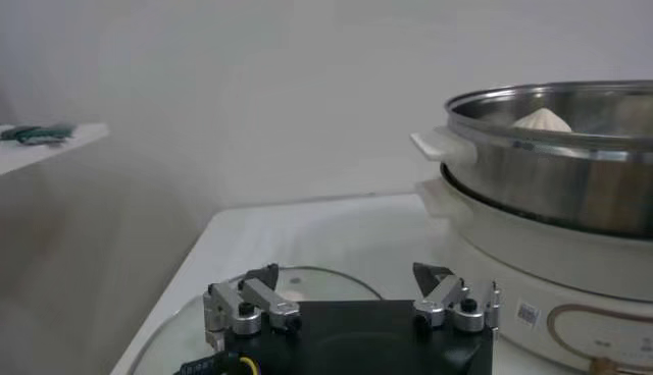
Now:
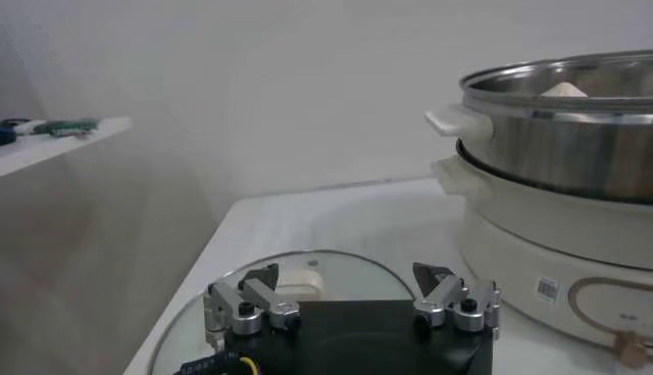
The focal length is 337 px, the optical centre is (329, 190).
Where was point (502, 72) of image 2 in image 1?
[485, 95]
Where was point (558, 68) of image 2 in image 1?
[538, 94]
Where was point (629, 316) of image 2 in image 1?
[603, 343]
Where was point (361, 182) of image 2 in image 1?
[345, 196]
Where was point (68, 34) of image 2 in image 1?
[45, 36]
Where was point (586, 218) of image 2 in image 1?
[564, 247]
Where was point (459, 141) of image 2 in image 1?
[444, 165]
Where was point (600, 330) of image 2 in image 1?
[576, 356]
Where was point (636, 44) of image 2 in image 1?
[608, 70]
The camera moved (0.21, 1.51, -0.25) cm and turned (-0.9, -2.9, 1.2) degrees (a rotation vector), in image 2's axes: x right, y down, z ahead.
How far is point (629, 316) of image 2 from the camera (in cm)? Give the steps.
Match in image 1: (603, 343)
Lens distortion: small
Without the rotation = (603, 343) rotated by (0.9, 2.9, -1.2) degrees = (634, 337)
Disparity in y = 337 − 316 = 21 px
Pixels from centre = 337 − 190 = 147 px
Depth = (focal length × move down − pixels from centre × move ahead) / disparity = (337 × 1.51 − 147 × (-0.25)) / 21 = (508.87 − (-36.75)) / 21 = 545.62 / 21 = 26.0 cm
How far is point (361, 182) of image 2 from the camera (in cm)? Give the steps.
Match in image 1: (345, 196)
Lens distortion: small
Without the rotation = (345, 196) rotated by (0.9, 2.9, -1.2) degrees = (362, 190)
Disparity in y = 190 − 182 = 8 px, too small to triangulate
Estimated depth ≈ 68.9 cm
